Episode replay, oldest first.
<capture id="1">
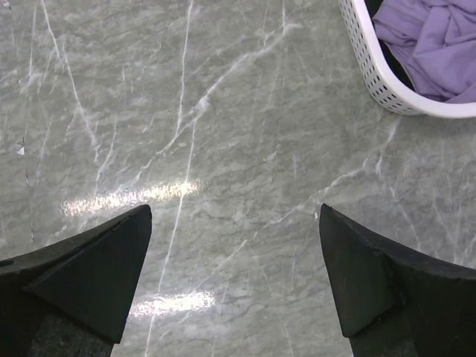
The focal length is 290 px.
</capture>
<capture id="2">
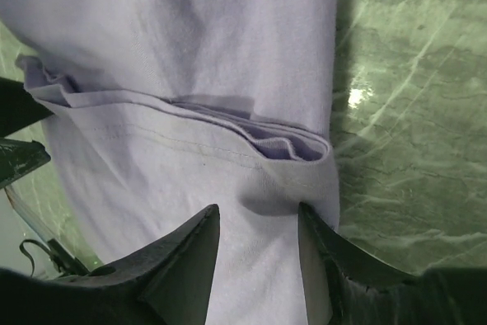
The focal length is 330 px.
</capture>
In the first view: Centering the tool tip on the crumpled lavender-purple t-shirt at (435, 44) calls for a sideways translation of 7.4 in right.
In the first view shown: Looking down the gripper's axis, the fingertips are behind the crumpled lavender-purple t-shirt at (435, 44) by 7.7 in.
